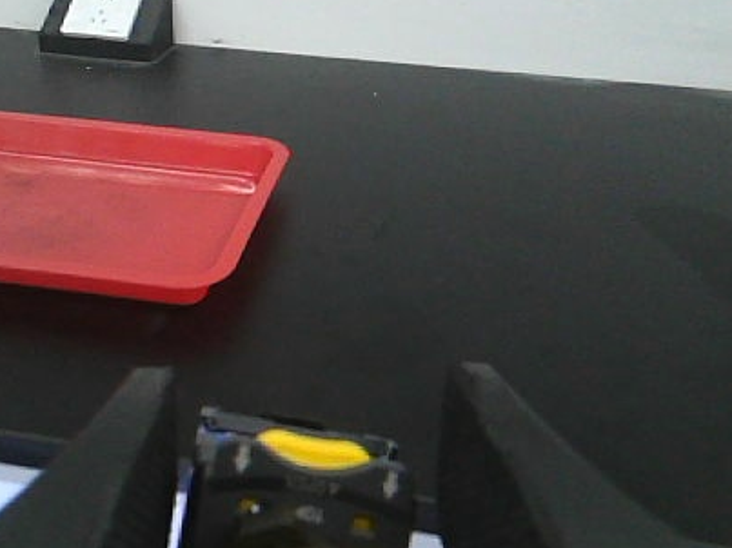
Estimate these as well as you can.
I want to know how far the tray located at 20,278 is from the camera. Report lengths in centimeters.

61.8 cm

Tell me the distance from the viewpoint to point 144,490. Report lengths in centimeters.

9.7 cm

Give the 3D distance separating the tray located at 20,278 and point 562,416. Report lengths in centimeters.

37.2 cm

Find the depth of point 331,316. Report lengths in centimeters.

62.9 cm

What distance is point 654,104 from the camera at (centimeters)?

105.0 cm

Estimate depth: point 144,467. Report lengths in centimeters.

9.7 cm

